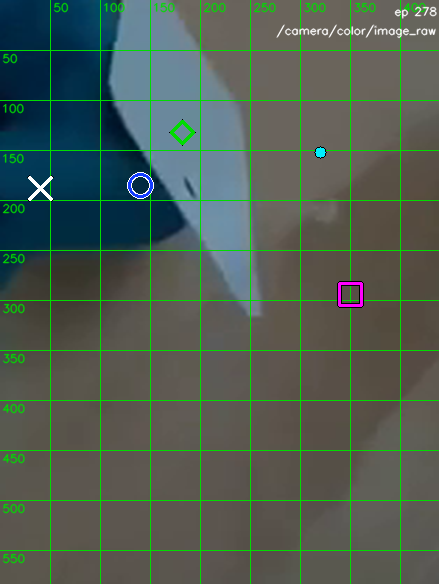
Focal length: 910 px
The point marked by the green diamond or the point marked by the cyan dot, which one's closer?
The point marked by the green diamond

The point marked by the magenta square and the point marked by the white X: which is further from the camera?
The point marked by the magenta square

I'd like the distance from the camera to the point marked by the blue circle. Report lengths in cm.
~11.5 centimetres

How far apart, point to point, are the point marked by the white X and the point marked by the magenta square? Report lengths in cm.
~7.9 centimetres

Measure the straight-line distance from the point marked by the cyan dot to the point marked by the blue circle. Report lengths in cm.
~5.5 centimetres

